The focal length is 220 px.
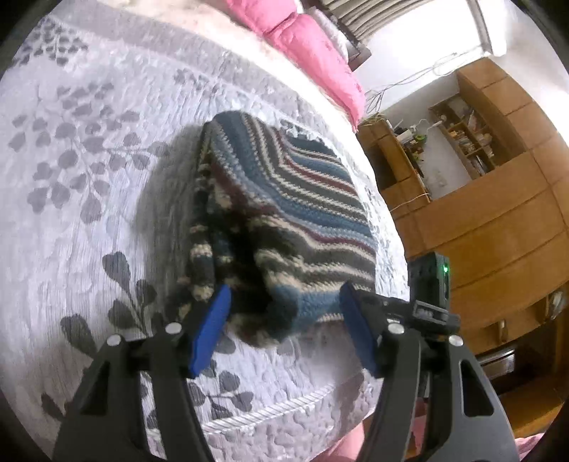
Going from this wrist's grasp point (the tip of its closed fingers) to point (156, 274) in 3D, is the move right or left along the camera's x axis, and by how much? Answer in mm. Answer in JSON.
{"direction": "left", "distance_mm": 117}

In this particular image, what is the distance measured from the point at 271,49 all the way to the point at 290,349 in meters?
0.96

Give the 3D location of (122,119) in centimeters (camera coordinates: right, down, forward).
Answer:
(-19.6, -13.7, 18.0)

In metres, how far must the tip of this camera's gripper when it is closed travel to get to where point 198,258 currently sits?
0.08

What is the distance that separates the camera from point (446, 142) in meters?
2.03

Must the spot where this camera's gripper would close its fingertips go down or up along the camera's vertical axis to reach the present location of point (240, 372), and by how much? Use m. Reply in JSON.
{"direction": "down", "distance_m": 0.111}

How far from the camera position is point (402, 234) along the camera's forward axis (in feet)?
6.00

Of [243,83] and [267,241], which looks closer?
[267,241]

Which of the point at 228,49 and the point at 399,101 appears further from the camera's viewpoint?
the point at 399,101

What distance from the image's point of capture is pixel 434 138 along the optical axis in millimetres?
2170

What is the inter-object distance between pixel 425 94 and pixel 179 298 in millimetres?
3034

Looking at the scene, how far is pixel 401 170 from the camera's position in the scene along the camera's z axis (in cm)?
193.5

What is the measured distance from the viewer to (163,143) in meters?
0.22

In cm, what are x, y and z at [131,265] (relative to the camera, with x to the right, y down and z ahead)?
(-13.5, 2.8, 15.6)

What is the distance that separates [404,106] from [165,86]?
2793 mm

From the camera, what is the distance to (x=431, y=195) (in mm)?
2178

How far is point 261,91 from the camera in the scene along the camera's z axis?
16.61 inches

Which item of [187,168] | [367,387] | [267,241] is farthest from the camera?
[367,387]

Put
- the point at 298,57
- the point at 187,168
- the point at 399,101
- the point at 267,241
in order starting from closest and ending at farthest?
the point at 267,241 < the point at 187,168 < the point at 298,57 < the point at 399,101

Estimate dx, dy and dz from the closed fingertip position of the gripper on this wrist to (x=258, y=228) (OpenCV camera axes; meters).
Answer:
(-0.022, -0.039, 0.050)

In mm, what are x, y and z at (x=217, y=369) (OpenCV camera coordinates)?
(-67, 133, 178)

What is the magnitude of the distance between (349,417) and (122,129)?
55.4 cm

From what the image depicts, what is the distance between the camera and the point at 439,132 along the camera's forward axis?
209.3cm

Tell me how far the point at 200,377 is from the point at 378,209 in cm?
73.6

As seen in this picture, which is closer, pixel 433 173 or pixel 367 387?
pixel 367 387

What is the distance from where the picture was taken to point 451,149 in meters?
1.98

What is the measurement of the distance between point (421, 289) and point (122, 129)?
1.372 feet
